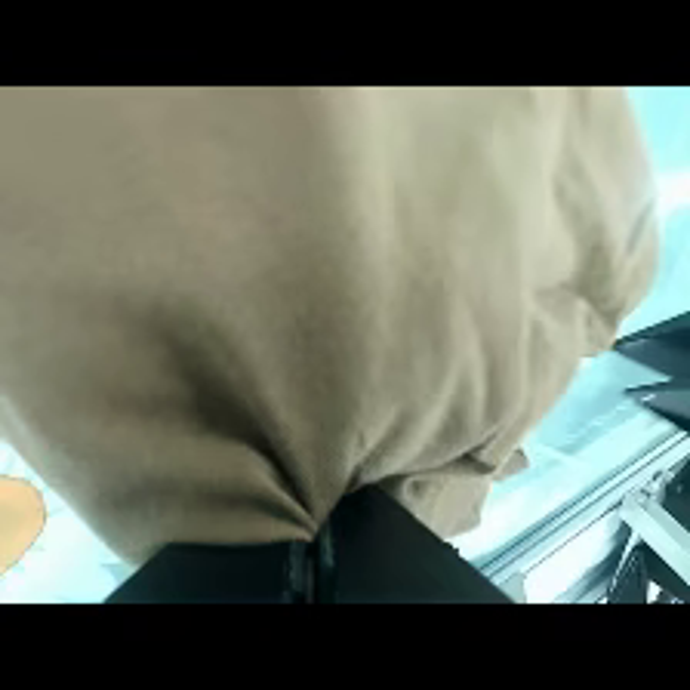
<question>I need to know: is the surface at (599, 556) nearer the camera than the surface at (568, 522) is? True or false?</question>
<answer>false</answer>
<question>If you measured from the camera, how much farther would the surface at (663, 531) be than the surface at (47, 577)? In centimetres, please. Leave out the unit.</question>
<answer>30.3</answer>
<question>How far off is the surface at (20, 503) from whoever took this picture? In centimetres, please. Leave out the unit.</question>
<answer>21.8</answer>
